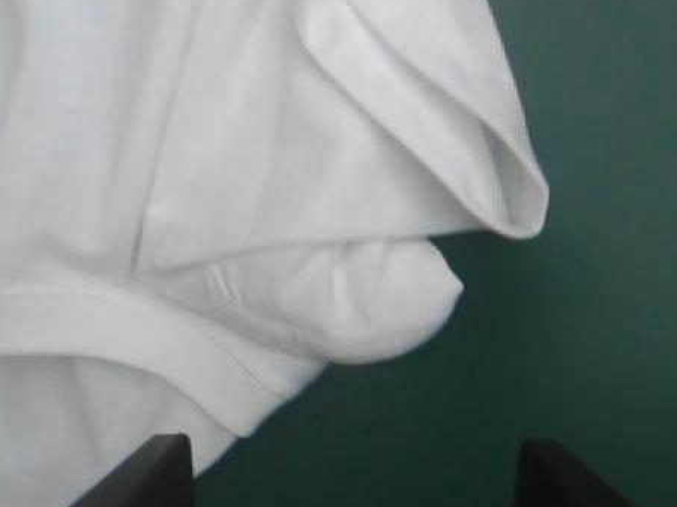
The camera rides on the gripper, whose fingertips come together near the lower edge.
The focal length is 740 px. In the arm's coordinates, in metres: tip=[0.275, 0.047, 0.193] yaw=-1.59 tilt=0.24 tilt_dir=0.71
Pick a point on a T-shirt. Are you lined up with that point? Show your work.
T-shirt: pixel (362, 299)
Going straight down, the gripper lands at: (407, 330)
Offset right in the picture: about -0.015 m
Offset up in the picture: about 0.010 m
Picture right, in the arm's axes = (cos(yaw), sin(yaw)) = (cos(-1.59), sin(-1.59)) = (-0.019, -1.000)
Picture up, in the arm's axes = (-sin(yaw), cos(yaw)) = (1.000, -0.019)
Move = offset right * picture right + offset up * picture up = -0.015 * (-0.019, -1.000) + 0.010 * (1.000, -0.019) = (0.010, 0.015) m
Goal = tip + move = (0.275, 0.047) + (0.010, 0.015) = (0.285, 0.062) m
Length of the move = sqrt(0.010^2 + 0.015^2) = 0.018 m
Lined up (within 0.02 m)? 0.018 < 0.02, so yes
